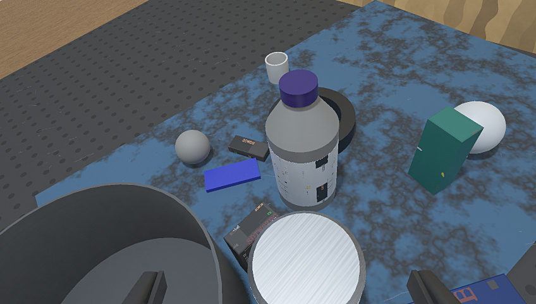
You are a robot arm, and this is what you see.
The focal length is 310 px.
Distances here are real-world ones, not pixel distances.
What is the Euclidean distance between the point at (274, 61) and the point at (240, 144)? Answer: Around 16 cm.
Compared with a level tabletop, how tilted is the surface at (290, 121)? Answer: Around 57 degrees.
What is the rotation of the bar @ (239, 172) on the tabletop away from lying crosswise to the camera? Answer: Around 12 degrees.
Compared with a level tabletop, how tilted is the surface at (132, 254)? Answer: Around 0 degrees.
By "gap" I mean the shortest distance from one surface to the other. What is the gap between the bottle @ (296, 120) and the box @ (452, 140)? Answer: Around 8 cm.
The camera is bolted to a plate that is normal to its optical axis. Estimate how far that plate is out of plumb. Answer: Around 50 degrees.
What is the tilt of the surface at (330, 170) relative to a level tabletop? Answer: Around 90 degrees.
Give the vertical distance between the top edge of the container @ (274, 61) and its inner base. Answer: Around 3 cm.
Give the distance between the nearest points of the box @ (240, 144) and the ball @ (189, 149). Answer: Around 2 cm.
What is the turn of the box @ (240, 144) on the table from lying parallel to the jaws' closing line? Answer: Around 27 degrees.
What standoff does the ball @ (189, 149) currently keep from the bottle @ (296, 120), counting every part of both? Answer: Around 10 cm.
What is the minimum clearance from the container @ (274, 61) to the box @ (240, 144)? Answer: Around 12 cm.
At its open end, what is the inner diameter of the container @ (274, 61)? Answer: Around 3 cm.
